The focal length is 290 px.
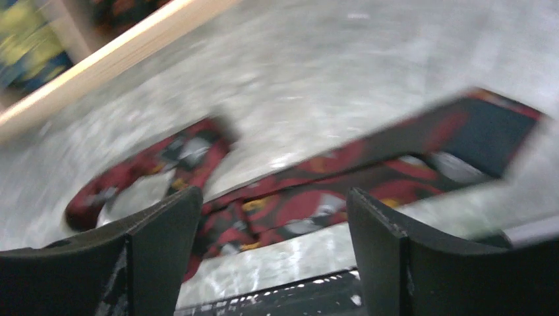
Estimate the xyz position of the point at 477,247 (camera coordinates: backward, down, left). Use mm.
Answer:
(-68, 22, -46)

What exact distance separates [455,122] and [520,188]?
3.10 inches

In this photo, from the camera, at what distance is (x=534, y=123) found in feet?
0.703

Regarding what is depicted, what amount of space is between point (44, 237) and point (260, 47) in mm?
368

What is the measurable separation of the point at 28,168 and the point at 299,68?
340mm

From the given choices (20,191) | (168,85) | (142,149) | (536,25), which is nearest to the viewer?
(536,25)

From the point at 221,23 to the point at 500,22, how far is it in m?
0.211

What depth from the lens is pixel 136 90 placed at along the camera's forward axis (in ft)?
0.899

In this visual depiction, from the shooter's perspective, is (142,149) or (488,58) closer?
(488,58)

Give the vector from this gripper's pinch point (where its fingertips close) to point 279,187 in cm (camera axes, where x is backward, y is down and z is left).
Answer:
(-11.9, 1.0, -0.1)

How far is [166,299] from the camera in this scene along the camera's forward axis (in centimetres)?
10.6

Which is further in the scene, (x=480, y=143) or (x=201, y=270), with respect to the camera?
(x=201, y=270)

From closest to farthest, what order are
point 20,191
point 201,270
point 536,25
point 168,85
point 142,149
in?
point 536,25, point 168,85, point 142,149, point 201,270, point 20,191

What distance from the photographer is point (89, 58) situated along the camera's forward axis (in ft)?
0.703

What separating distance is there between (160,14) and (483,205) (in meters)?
0.292

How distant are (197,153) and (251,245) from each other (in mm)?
108

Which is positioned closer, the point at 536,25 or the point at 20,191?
the point at 536,25

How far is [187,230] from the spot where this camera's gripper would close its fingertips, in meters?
0.046

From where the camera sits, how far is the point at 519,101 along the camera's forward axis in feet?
0.696

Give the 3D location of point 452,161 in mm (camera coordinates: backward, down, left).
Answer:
(-231, 4, -136)

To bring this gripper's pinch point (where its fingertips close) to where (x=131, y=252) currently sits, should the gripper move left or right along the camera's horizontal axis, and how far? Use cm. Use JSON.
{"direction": "left", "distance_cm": 3.9}

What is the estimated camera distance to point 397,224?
0.090 m

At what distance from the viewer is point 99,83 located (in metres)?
0.269

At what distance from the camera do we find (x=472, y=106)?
0.218 metres

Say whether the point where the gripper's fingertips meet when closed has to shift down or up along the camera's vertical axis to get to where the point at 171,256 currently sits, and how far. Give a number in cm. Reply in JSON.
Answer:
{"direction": "down", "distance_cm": 2.0}

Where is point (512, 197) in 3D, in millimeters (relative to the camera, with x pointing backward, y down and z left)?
(-233, 34, -188)

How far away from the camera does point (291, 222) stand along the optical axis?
0.277 meters
